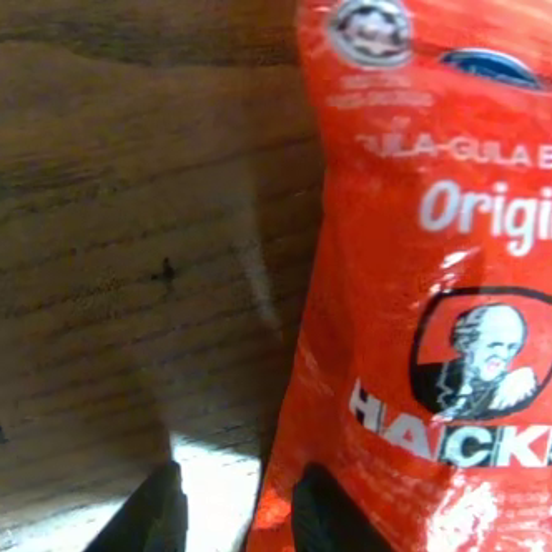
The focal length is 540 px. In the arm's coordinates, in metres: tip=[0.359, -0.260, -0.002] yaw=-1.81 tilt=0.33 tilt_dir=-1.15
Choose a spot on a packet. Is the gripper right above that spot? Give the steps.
Packet: pixel (532, 323)
Spot straight below the gripper: (221, 471)
Offset right in the image: about 0.037 m
Offset up in the image: about 0.035 m
Image right, in the arm's axes = (cos(yaw), sin(yaw)) = (cos(-1.81), sin(-1.81)) = (-0.237, -0.972)
Image up, in the arm's axes = (-sin(yaw), cos(yaw)) = (0.972, -0.237)
Move = offset right * image right + offset up * image up = 0.037 * (-0.237, -0.972) + 0.035 * (0.972, -0.237) = (0.025, -0.044) m
Target = tip + move = (0.359, -0.260) + (0.025, -0.044) = (0.384, -0.304) m
Distance to move = sqrt(0.025^2 + (-0.044)^2) = 0.051 m
Lined up (within 0.02 m)? 0.051 >= 0.02, so no
